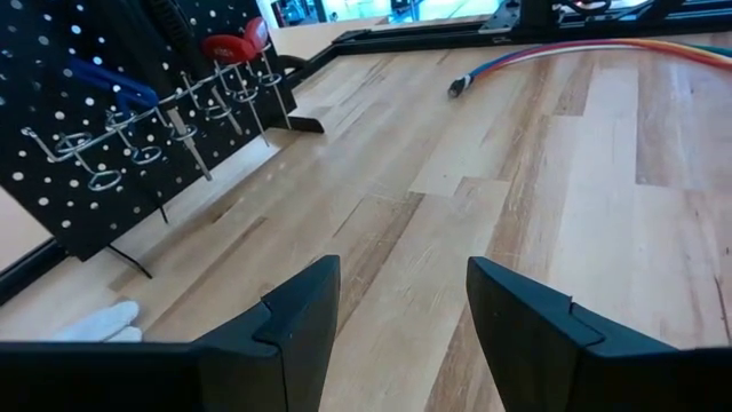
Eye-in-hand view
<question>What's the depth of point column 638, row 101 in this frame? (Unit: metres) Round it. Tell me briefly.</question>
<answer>Maybe 0.38 metres.</answer>
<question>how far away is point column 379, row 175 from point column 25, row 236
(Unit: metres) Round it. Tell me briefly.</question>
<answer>Looks like 0.42 metres.</answer>
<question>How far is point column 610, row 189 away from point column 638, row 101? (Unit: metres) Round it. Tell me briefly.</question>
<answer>About 0.15 metres.</answer>
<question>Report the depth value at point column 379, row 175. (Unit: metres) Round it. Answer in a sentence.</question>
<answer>Its depth is about 0.38 metres.</answer>
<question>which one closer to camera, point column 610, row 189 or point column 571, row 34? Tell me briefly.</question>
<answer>Should be point column 610, row 189.</answer>
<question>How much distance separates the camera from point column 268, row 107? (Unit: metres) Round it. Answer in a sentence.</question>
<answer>Point column 268, row 107 sits about 0.45 metres away.</answer>
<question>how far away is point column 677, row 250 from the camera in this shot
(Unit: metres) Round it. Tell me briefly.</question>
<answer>0.24 metres from the camera.</answer>
